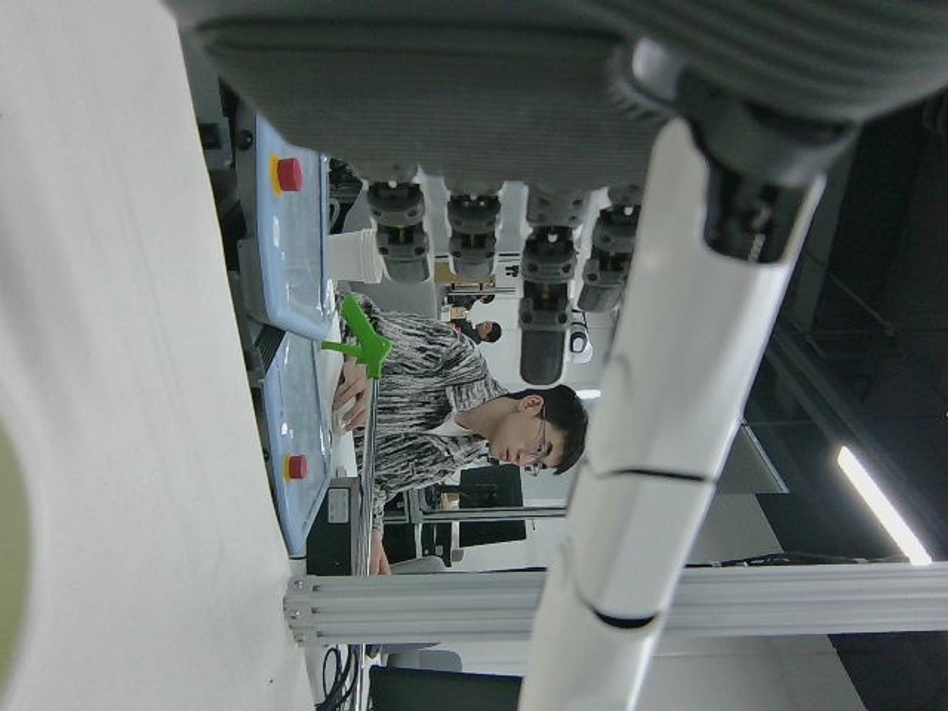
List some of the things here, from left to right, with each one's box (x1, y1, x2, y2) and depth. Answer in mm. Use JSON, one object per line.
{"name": "red emergency stop button", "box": [277, 157, 304, 191], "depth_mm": 589}
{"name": "red emergency stop button", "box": [284, 455, 308, 480], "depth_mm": 812}
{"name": "green plastic clamp", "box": [321, 295, 393, 379], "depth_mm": 1162}

